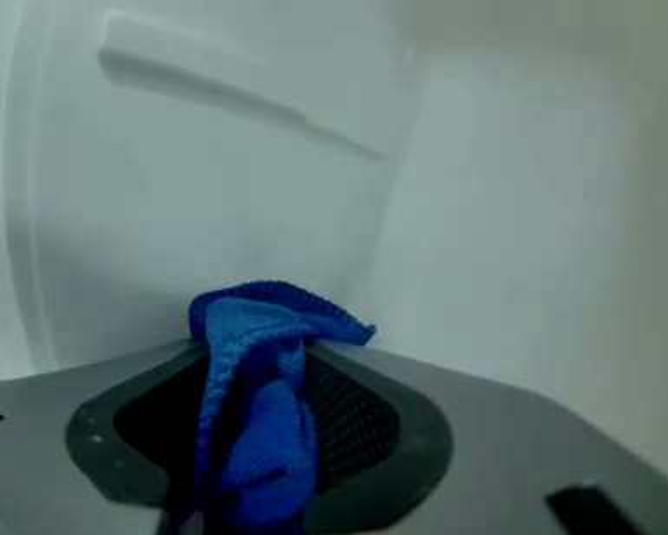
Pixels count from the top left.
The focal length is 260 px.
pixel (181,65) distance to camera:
5.0 centimetres
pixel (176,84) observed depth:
5.3 centimetres
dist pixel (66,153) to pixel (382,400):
10.9 centimetres
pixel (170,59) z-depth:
4.8 centimetres
